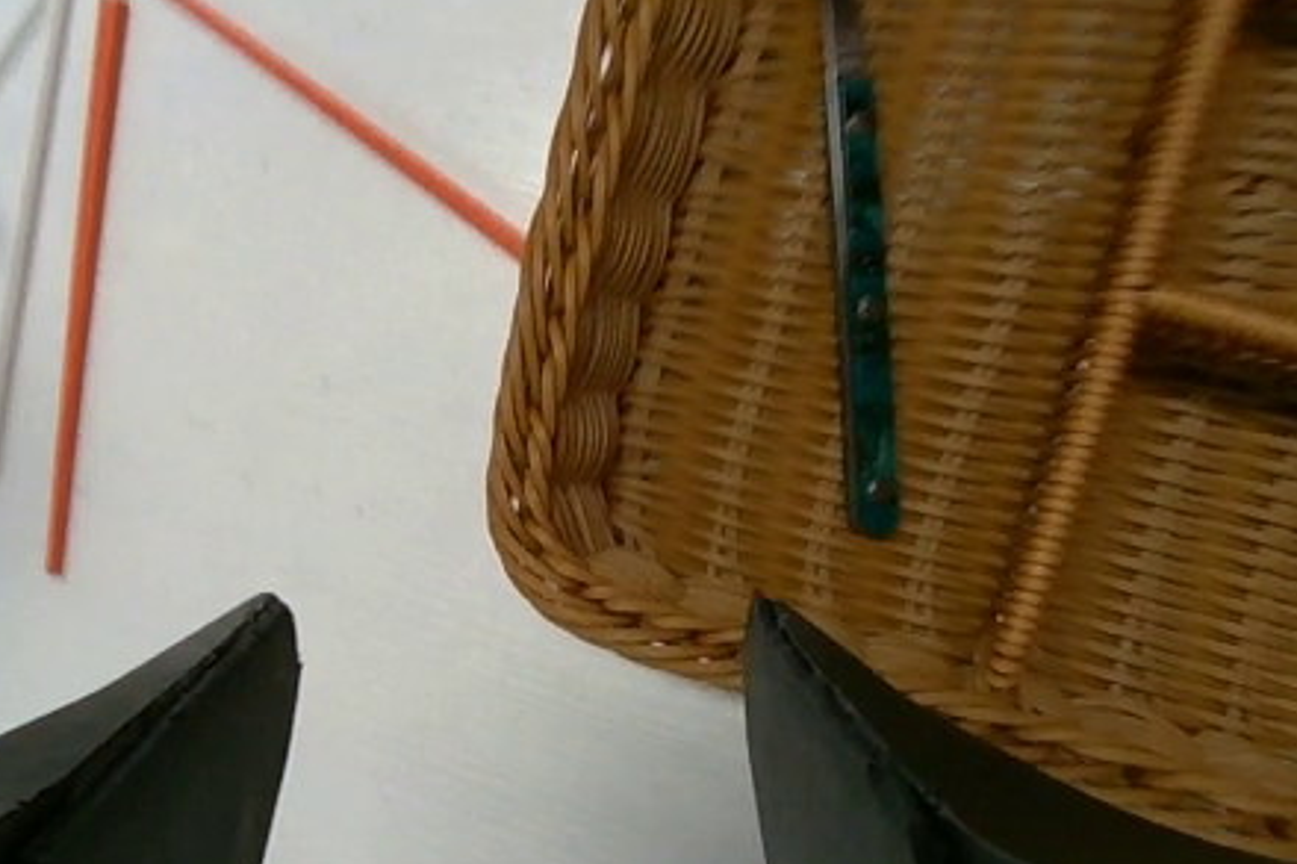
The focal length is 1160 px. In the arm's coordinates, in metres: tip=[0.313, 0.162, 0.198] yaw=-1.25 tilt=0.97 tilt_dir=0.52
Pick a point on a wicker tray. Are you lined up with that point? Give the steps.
Wicker tray: pixel (1236, 626)
Going straight down, the gripper lands at: (690, 598)
Offset right in the picture ≈ 0.127 m
Offset up in the picture ≈ -0.007 m
Picture right, in the arm's axes = (cos(yaw), sin(yaw)) = (cos(-1.25), sin(-1.25)) = (0.315, -0.949)
Picture up, in the arm's axes = (-sin(yaw), cos(yaw)) = (0.949, 0.315)
Move = offset right · picture right + offset up · picture up = 0.127 · (0.315, -0.949) + (-0.007) · (0.949, 0.315) = (0.033, -0.123) m
New position = tip + move = (0.313, 0.162) + (0.033, -0.123) = (0.346, 0.039) m
Distance to move = √(0.033² + (-0.123)²) = 0.127 m
Lined up (within 0.02 m)? 0.127 ≥ 0.02, so no
